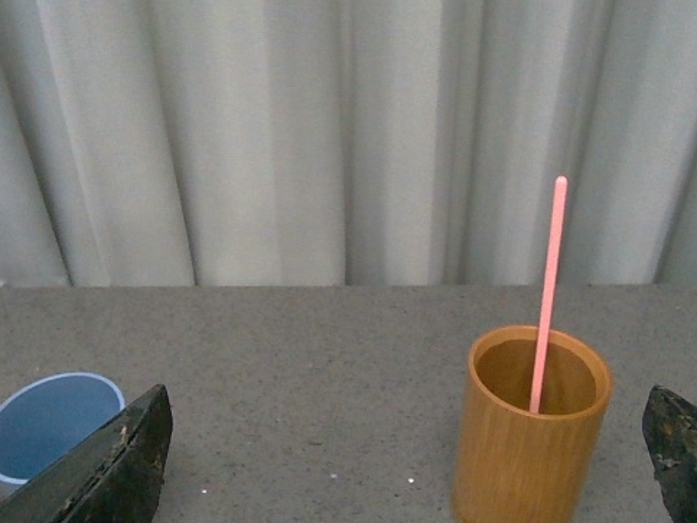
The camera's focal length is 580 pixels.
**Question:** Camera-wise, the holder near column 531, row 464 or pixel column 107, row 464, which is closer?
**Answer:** pixel column 107, row 464

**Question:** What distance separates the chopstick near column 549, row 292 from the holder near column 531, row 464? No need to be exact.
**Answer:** about 10 cm

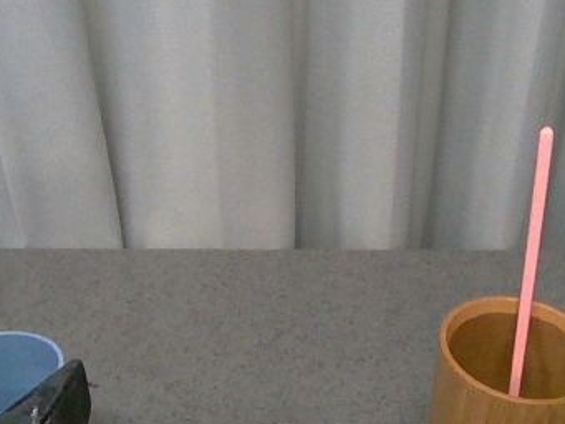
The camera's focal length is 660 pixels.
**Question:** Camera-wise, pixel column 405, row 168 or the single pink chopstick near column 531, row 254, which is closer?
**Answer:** the single pink chopstick near column 531, row 254

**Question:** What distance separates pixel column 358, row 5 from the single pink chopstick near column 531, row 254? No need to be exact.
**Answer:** about 28 cm

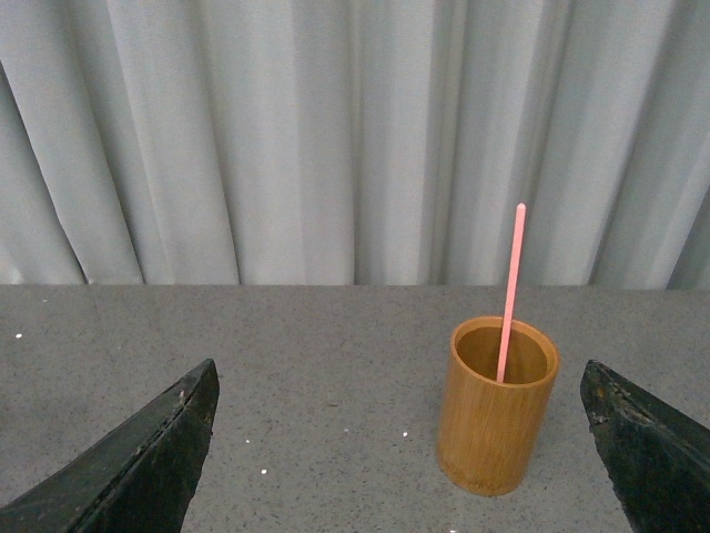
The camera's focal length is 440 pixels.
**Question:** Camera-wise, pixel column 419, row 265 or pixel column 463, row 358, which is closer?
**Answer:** pixel column 463, row 358

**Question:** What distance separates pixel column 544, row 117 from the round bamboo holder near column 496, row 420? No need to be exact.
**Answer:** about 44 cm

